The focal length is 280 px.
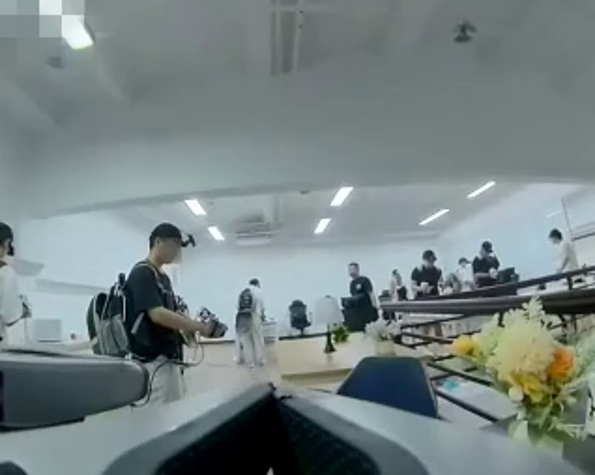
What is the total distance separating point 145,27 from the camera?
6.184ft

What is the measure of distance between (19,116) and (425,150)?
13.939 ft

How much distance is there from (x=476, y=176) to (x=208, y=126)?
2.796 m

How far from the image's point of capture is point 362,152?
266.2 cm

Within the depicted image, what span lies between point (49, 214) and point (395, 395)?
327.4 cm

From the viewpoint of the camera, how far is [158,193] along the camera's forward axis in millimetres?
2369

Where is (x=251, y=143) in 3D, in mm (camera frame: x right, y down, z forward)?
(-420, -889, 2545)

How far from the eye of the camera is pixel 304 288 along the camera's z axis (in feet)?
16.707

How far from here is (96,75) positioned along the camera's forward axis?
1.993 m

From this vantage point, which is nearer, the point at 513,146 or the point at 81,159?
the point at 81,159

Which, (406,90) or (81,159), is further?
(406,90)

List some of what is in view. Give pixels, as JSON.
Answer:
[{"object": "flowers", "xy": [536, 361]}]

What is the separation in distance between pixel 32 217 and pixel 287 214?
12.277ft

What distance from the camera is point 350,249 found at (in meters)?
5.347

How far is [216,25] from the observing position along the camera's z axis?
2.076 m

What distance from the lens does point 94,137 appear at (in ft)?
7.805

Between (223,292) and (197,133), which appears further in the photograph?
(223,292)

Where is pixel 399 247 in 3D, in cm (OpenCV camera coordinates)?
(200.0, 19.7, 541.5)
